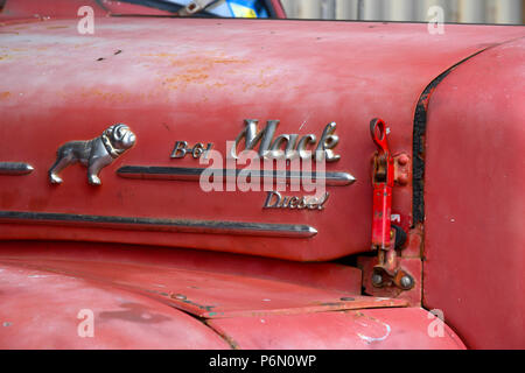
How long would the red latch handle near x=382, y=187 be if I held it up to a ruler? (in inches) approx. 7 inches
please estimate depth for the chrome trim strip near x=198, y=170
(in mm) approx. 1703 millimeters
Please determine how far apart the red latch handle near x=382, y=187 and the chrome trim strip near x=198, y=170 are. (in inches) approx. 11 inches
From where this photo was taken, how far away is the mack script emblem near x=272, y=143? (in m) approx. 1.68 meters
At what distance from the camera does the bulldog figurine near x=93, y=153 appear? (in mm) approx. 1744 millimeters
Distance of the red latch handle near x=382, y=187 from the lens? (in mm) approx. 1606 millimeters
